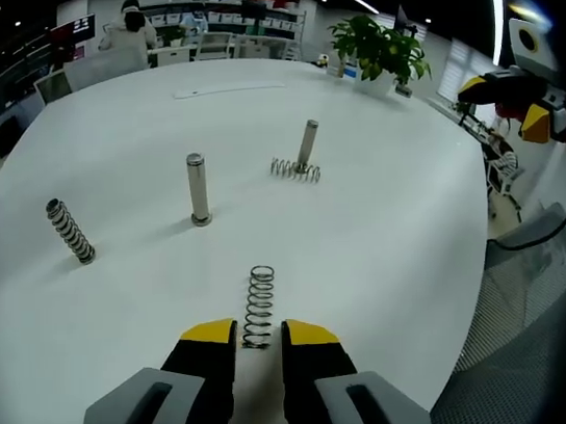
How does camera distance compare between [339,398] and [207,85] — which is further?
[207,85]

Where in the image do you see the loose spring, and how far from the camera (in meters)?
(260, 305), 0.127 meters

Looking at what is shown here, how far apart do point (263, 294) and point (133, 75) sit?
3.100ft

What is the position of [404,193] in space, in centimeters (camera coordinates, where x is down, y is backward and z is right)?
(-2.5, -25.4, 15.7)

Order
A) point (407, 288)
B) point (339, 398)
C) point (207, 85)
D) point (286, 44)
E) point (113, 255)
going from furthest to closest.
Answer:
point (286, 44) > point (207, 85) > point (407, 288) > point (113, 255) > point (339, 398)

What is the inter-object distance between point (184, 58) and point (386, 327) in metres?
3.050

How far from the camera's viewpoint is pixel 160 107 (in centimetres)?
33.0

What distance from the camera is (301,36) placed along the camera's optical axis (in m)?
5.065

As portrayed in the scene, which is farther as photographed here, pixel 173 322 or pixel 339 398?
pixel 173 322

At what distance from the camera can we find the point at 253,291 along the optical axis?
0.134 meters

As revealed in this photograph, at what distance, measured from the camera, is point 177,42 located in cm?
228.4

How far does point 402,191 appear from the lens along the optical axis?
0.256m

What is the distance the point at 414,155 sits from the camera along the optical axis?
0.366 meters

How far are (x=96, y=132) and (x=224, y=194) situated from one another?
28.6cm

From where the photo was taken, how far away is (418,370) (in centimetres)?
10.6

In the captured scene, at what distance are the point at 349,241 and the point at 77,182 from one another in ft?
0.971

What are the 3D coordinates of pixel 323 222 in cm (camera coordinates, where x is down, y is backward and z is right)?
(0.9, -18.9, 3.5)

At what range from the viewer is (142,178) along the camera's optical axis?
18.9 centimetres
